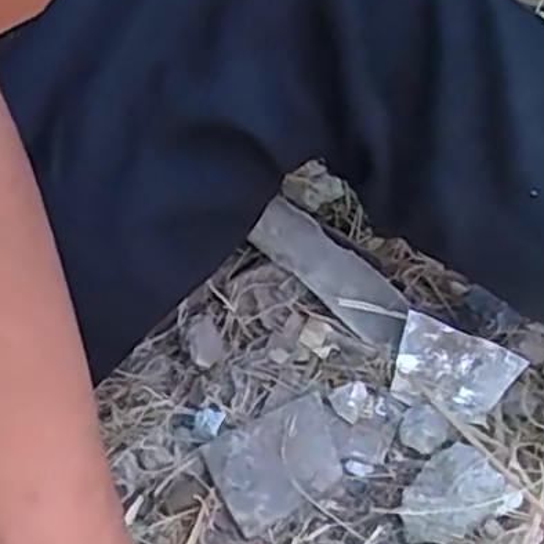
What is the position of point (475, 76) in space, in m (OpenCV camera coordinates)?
(0.087, -0.083, 0.343)

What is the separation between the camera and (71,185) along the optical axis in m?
0.330

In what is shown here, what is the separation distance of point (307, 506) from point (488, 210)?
179 millimetres

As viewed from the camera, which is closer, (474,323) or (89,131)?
(89,131)

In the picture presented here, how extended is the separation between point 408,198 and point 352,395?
0.420 feet

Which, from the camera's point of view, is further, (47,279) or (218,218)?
(218,218)

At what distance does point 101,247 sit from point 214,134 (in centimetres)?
6.5

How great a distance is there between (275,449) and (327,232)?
6.17 inches

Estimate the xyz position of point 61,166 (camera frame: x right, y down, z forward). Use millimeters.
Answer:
(-84, -42, 331)

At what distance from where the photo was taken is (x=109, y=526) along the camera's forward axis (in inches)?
12.43

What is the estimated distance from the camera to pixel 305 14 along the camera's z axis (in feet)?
1.108

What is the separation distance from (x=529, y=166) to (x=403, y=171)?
0.182ft

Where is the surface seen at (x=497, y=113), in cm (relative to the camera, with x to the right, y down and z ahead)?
(9.8, -6.9, 34.7)

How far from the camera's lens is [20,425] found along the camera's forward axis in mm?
290

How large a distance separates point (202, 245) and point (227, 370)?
5.41 inches

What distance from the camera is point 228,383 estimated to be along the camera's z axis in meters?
0.469

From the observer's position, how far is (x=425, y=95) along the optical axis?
0.347 metres

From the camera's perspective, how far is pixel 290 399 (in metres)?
0.462

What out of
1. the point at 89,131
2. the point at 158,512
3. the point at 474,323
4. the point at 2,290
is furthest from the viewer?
the point at 474,323

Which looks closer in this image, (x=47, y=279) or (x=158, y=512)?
(x=47, y=279)

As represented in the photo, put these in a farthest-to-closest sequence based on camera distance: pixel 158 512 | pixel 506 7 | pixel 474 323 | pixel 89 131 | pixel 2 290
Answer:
1. pixel 474 323
2. pixel 158 512
3. pixel 506 7
4. pixel 89 131
5. pixel 2 290

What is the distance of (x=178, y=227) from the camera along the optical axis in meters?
0.344

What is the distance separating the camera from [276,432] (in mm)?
437
